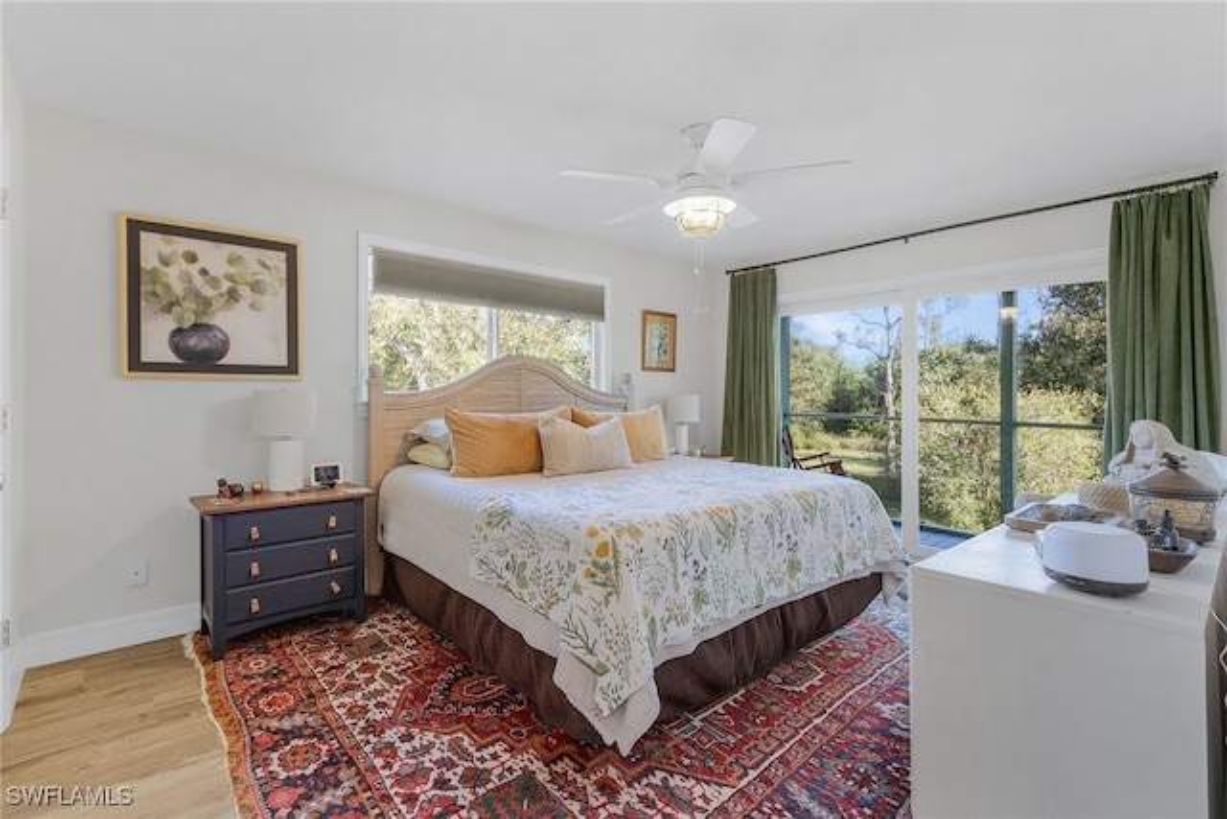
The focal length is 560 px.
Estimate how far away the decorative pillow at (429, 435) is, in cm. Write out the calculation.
Opposite edges: (407, 434), (449, 434)
True span ~ 25.7 cm
Apparent span = 449 - 407 = 42 px
Distance = focal length * true span / apparent span = 560 * 25.7 / 42 = 342.7 cm
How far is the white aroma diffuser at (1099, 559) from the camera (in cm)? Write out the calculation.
Opposite edges: (1037, 555), (1148, 563)
True span ~ 23.3 cm
Apparent span = sqrt((1148 - 1037)**2 + (563 - 555)**2) = 111 px
Distance = focal length * true span / apparent span = 560 * 23.3 / 111 = 117.5 cm
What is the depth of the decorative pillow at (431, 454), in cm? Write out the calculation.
Opposite edges: (407, 452), (451, 464)
True span ~ 27.0 cm
Apparent span = sqrt((451 - 407)**2 + (464 - 452)**2) = 46 px
Distance = focal length * true span / apparent span = 560 * 27.0 / 46 = 328.7 cm
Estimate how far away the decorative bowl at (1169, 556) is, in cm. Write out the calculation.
Opposite edges: (1148, 562), (1197, 549)
True span ~ 11.6 cm
Apparent span = sqrt((1197 - 1148)**2 + (562 - 549)**2) = 51 px
Distance = focal length * true span / apparent span = 560 * 11.6 / 51 = 127.4 cm
